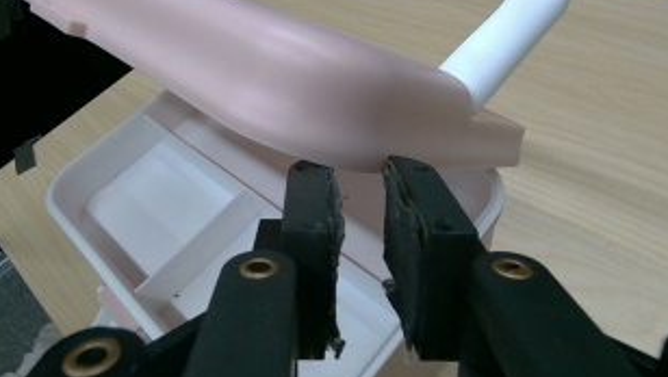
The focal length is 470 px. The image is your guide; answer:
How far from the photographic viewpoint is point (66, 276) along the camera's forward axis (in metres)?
0.392

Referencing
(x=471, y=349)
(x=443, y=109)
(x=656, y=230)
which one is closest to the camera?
(x=471, y=349)

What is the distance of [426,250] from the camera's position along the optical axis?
0.243 ft

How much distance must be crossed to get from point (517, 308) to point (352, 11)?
52.6cm

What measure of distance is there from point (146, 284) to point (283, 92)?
0.166 m

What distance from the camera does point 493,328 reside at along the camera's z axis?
63 mm

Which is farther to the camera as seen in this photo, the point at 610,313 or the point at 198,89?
the point at 610,313

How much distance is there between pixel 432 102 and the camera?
11.1 centimetres

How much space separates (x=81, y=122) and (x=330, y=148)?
20.15 inches

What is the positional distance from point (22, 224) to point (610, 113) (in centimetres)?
53.1

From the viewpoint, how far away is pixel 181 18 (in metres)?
0.109

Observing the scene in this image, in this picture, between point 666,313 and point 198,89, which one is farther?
point 666,313

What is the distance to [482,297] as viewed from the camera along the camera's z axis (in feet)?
0.222

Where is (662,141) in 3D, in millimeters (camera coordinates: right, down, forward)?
(247, -35, 361)

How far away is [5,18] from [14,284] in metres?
1.190

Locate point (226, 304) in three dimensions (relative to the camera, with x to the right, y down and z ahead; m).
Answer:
(-0.014, 0.015, 0.062)

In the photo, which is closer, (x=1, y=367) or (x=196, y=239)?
(x=196, y=239)

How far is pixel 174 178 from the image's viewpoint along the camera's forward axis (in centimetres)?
28.9

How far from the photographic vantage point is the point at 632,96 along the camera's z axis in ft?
1.285

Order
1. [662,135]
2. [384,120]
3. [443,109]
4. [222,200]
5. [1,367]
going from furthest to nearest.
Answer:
[1,367]
[662,135]
[222,200]
[443,109]
[384,120]

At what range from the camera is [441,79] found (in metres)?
0.112

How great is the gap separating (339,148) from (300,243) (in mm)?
28

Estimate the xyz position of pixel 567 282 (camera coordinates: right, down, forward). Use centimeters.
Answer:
(15.0, 6.0, 31.2)
